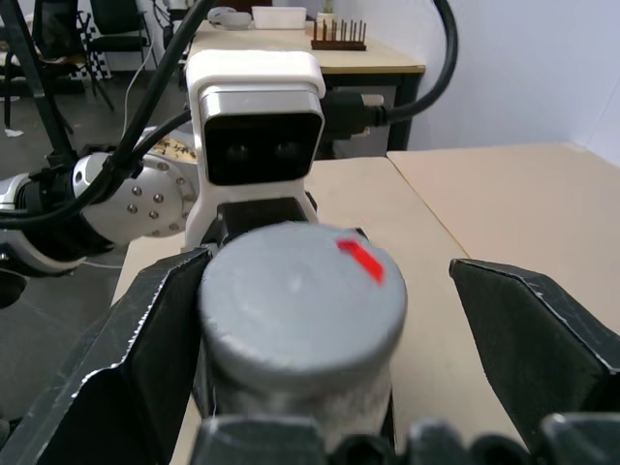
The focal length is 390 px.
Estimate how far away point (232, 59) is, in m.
0.13
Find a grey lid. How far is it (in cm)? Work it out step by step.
Location: (301, 301)
Opposite edges: (201, 308), (405, 308)
Size in the image = 405 - 201 = 204 px
Actual size: about 4.4 cm
Distance from the camera = focal length * actual size / size in the image = 390 * 4.4 / 204 = 8.4 cm
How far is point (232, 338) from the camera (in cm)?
7.5
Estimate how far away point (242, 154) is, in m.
0.14
